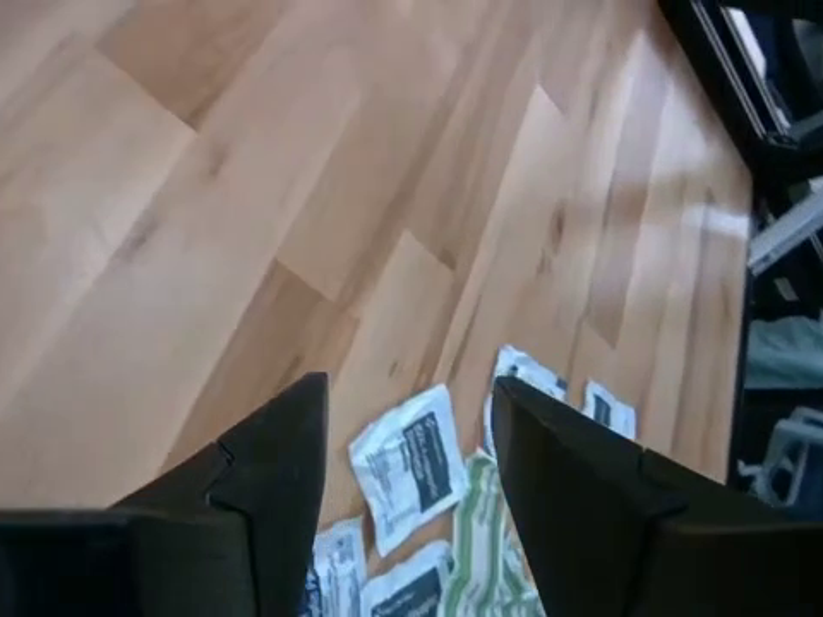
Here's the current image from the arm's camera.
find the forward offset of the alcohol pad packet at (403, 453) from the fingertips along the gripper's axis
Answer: Estimated 3.7 inches.
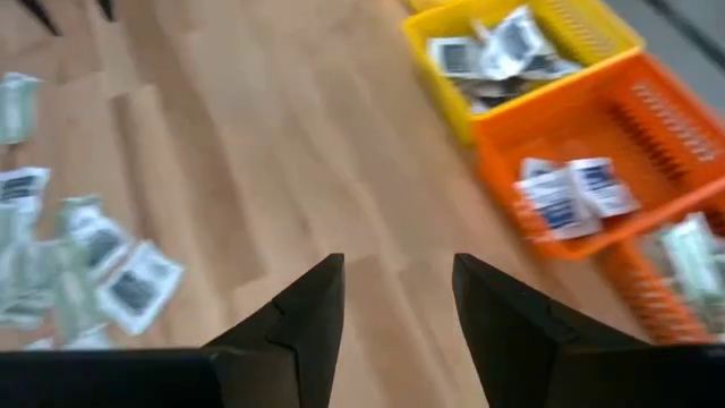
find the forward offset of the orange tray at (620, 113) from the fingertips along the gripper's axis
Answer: Estimated 8.4 inches.
